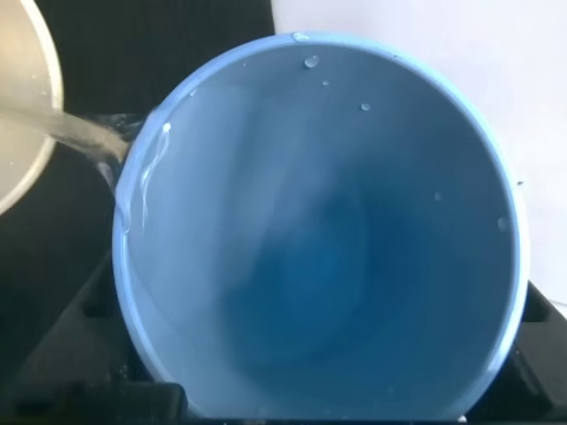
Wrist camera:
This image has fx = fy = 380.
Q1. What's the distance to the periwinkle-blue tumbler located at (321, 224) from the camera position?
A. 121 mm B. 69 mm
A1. A. 121 mm

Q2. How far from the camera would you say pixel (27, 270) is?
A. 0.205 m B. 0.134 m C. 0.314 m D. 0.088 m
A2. A. 0.205 m

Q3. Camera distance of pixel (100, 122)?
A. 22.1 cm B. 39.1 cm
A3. A. 22.1 cm

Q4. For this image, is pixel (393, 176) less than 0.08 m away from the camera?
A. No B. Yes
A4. A. No

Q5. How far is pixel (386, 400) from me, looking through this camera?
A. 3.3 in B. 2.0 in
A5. A. 3.3 in

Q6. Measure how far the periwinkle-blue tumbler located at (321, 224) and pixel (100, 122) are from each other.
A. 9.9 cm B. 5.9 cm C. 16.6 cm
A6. C. 16.6 cm

